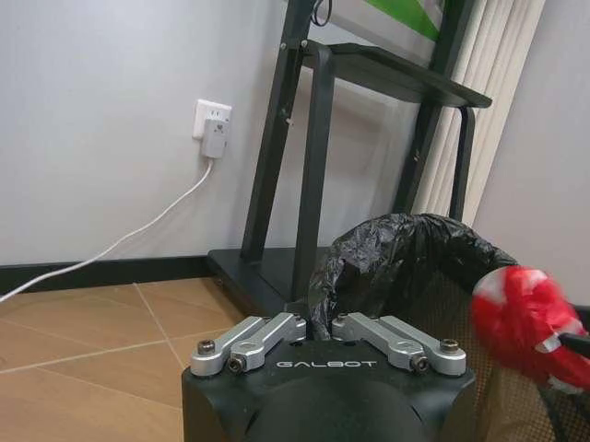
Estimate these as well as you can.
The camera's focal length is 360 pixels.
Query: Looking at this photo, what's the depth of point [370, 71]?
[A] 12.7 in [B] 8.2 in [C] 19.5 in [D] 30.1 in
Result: D
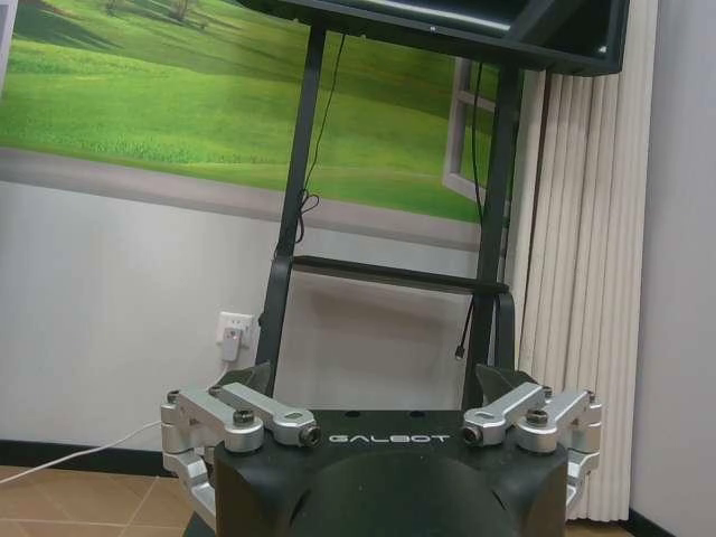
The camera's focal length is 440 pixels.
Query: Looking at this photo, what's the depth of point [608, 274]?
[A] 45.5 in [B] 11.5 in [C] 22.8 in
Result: A
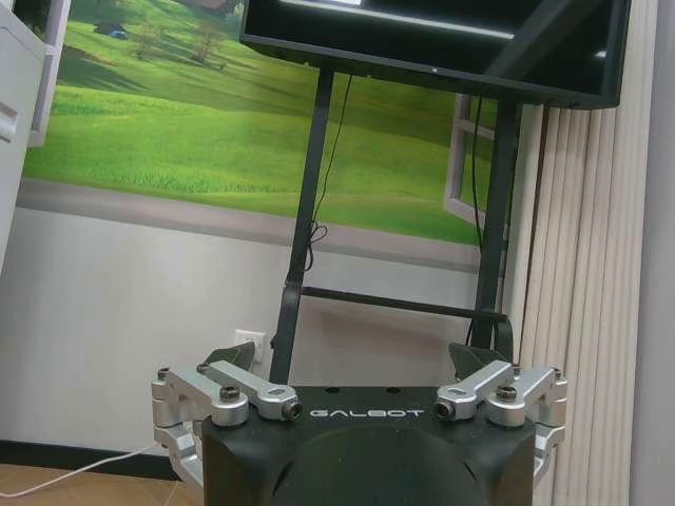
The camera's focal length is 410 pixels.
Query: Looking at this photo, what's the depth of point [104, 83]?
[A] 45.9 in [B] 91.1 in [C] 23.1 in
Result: A
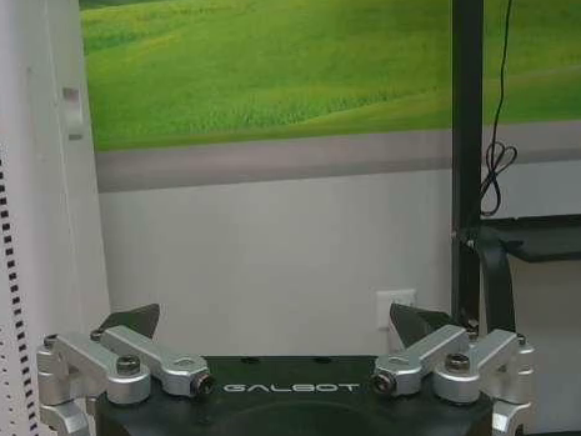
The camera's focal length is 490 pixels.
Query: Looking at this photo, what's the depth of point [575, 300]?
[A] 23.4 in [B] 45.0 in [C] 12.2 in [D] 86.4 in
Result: B
